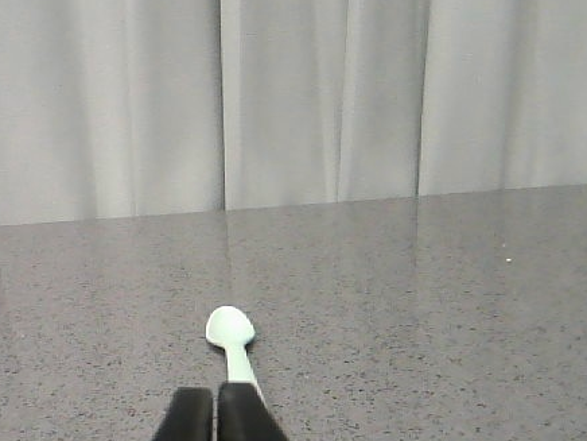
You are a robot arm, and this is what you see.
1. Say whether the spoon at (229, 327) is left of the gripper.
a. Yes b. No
b.
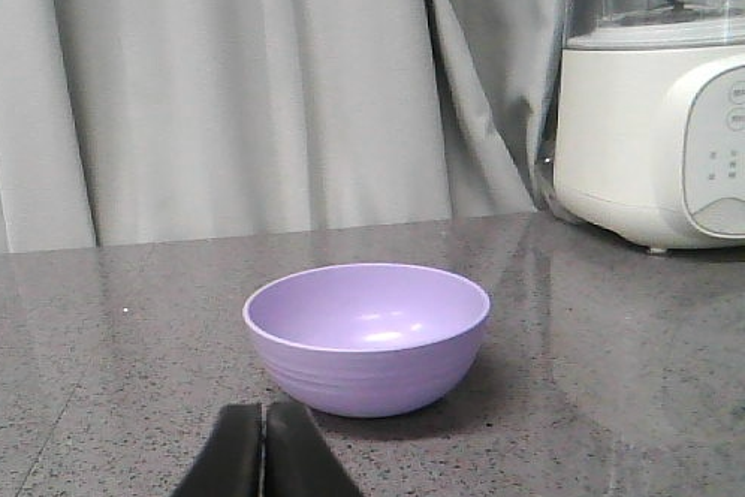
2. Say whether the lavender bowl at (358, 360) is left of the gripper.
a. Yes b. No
b.
